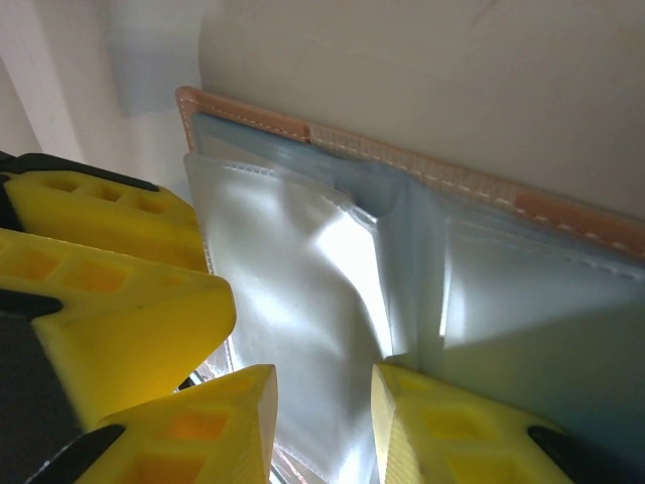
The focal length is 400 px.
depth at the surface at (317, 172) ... 0.08 meters
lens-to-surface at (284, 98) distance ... 0.09 meters
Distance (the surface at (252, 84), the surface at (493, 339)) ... 0.08 meters
